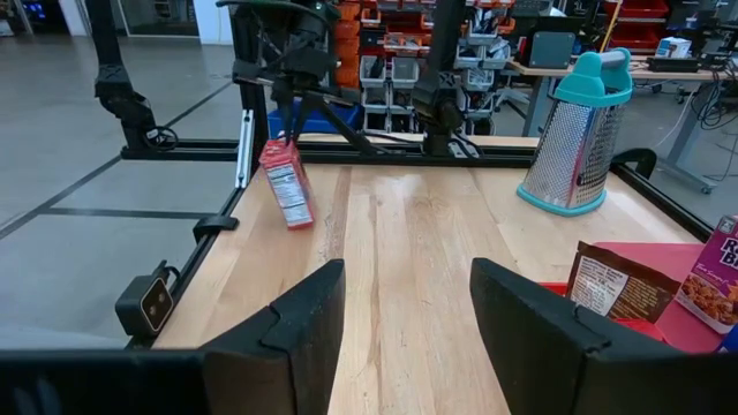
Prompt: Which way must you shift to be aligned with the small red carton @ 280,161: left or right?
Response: Left

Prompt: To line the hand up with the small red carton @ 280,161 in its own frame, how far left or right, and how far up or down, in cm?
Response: 13.1 cm to the left, 6.0 cm down

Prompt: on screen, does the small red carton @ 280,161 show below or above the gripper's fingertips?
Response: Above

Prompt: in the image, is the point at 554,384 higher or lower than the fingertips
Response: Lower

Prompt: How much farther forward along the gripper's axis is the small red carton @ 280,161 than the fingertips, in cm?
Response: Approx. 39.4 cm

